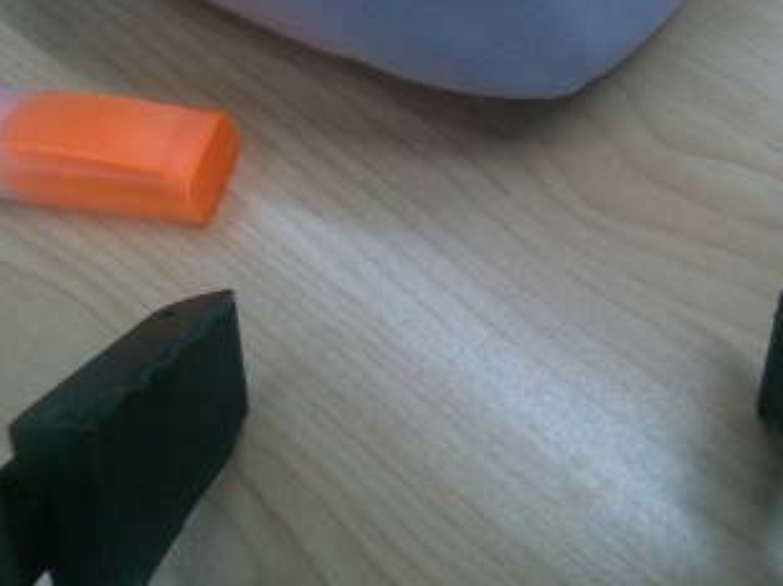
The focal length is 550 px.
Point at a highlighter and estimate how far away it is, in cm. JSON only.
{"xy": [107, 150], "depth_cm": 10.6}
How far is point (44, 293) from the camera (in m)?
0.108
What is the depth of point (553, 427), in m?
0.096
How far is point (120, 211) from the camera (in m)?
0.113
